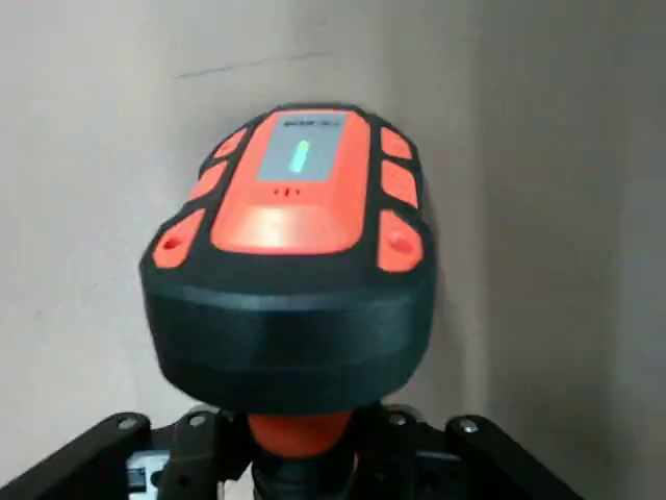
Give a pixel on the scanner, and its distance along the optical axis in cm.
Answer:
(298,261), 8.3 cm

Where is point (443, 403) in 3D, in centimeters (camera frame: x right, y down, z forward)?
(5.0, 6.7, 18.3)

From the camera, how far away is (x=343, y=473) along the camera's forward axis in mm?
115

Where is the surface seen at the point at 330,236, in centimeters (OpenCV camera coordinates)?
(-0.1, -0.4, 8.8)

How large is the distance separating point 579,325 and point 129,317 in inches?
7.72

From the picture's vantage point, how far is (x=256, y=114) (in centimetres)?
15.4

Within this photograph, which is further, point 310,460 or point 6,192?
point 6,192

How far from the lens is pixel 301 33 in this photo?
0.146 metres

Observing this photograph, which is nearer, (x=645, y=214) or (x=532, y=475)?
(x=532, y=475)

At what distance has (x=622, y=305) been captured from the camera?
0.167 meters

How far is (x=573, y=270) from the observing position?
0.164 meters

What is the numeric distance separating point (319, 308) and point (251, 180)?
44 mm

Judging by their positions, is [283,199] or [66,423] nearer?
[283,199]

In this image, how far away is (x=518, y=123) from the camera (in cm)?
15.0

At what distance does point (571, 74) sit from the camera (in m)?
0.145

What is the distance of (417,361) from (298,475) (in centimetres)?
5.0

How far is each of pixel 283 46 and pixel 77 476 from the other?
0.472 feet

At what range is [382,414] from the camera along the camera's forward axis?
11.5 centimetres
